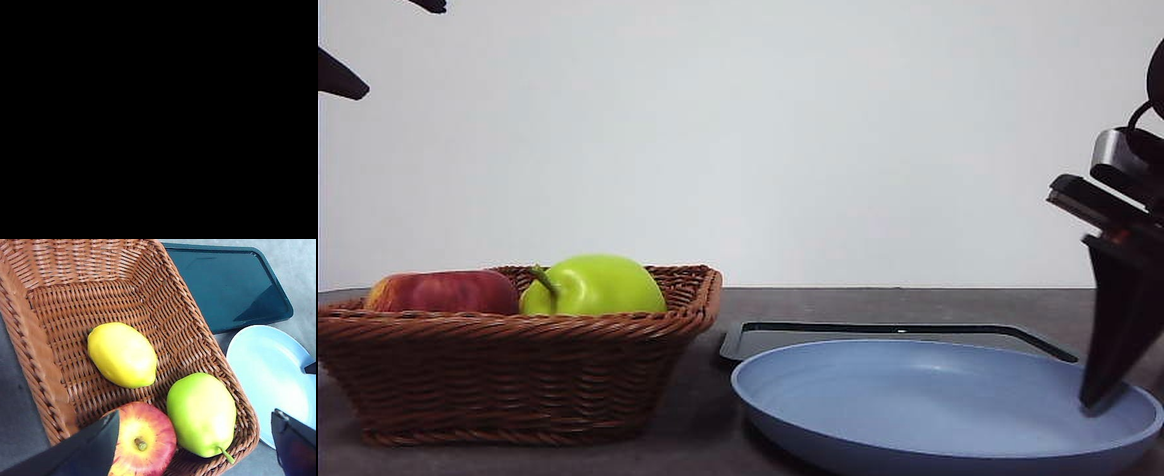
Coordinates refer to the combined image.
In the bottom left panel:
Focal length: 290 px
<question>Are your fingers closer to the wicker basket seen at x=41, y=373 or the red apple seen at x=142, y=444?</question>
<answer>The red apple</answer>
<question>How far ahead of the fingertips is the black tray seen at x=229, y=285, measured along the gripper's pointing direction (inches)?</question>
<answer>16 in</answer>
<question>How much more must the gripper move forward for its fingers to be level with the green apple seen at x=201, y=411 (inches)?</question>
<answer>5 in</answer>
